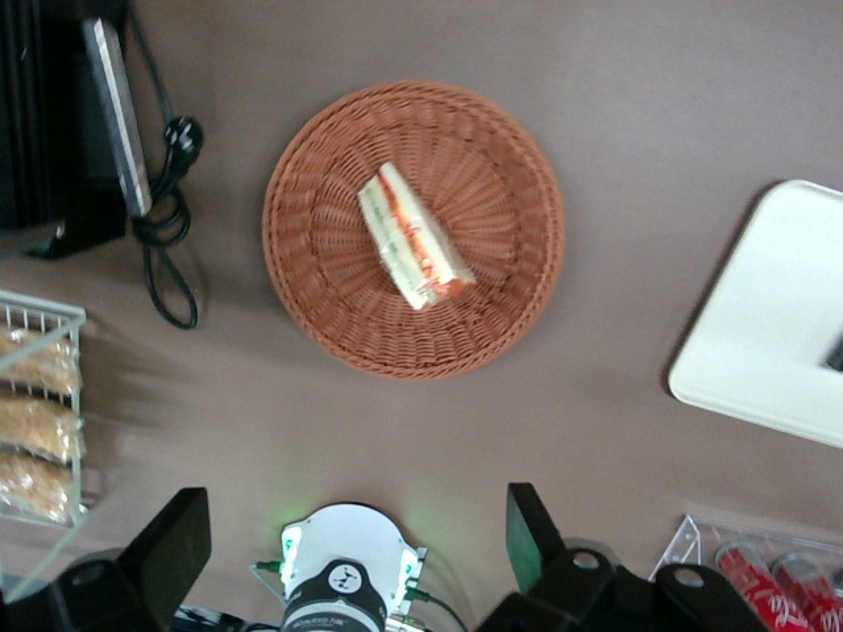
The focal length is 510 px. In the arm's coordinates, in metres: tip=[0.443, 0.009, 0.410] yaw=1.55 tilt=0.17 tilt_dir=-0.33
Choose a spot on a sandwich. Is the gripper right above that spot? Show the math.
Sandwich: pixel (414, 237)
Where the gripper would land: (426, 274)
Offset right in the picture ≈ -0.012 m
Offset up in the picture ≈ 0.027 m
Picture right, in the arm's axes = (cos(yaw), sin(yaw)) = (cos(1.55), sin(1.55)) = (0.021, 1.000)
Picture up, in the arm's axes = (-sin(yaw), cos(yaw)) = (-1.000, 0.021)
Move = offset right × picture right + offset up × picture up = -0.012 × (0.021, 1.000) + 0.027 × (-1.000, 0.021) = (-0.027, -0.011) m
New position = tip + move = (0.443, 0.009) + (-0.027, -0.011) = (0.416, -0.002) m
Distance to move = √((-0.027)² + (-0.011)²) = 0.029 m
Lined up (within 0.02 m)? 0.029 ≥ 0.02, so no
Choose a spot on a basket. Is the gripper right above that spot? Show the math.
Basket: pixel (331, 307)
Where the gripper would land: (426, 274)
Offset right in the picture ≈ -0.108 m
Offset up in the picture ≈ -0.059 m
Picture right, in the arm's axes = (cos(yaw), sin(yaw)) = (cos(1.55), sin(1.55)) = (0.021, 1.000)
Picture up, in the arm's axes = (-sin(yaw), cos(yaw)) = (-1.000, 0.021)
Move = offset right × picture right + offset up × picture up = -0.108 × (0.021, 1.000) + (-0.059) × (-1.000, 0.021) = (0.057, -0.109) m
New position = tip + move = (0.443, 0.009) + (0.057, -0.109) = (0.500, -0.100) m
Distance to move = √(0.057² + (-0.109)²) = 0.123 m
Lined up (within 0.02 m)? 0.123 ≥ 0.02, so no
